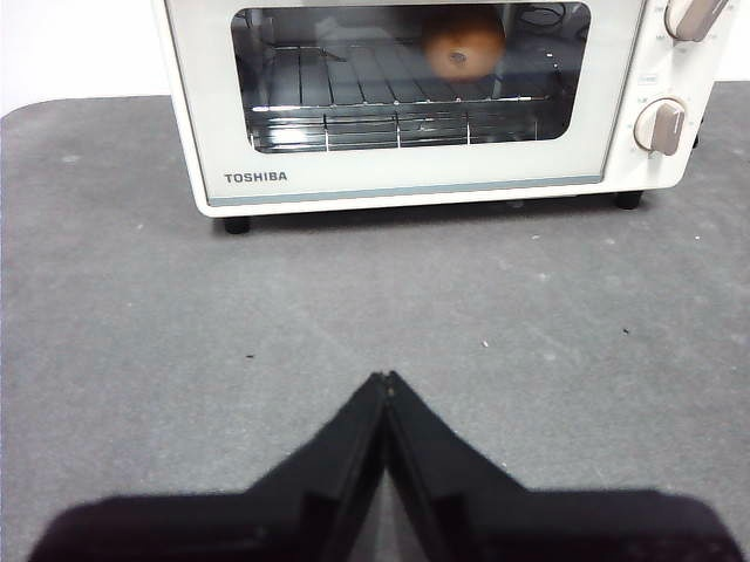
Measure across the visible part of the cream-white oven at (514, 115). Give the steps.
Real size ~ 35.5 cm
Edges: (176, 115), (702, 115)
Apparent size = 702 - 176 = 526 px
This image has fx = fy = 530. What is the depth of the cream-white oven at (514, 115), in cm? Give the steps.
Depth = focal length * real size / apparent size = 530 * 35.5 / 526 = 35.8 cm
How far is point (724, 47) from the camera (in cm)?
34.8
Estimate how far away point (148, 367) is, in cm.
29.2
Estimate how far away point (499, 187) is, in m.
0.40
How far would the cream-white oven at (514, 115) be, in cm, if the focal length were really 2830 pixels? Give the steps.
Depth = focal length * real size / apparent size = 2830 * 35.5 / 526 = 191.0 cm
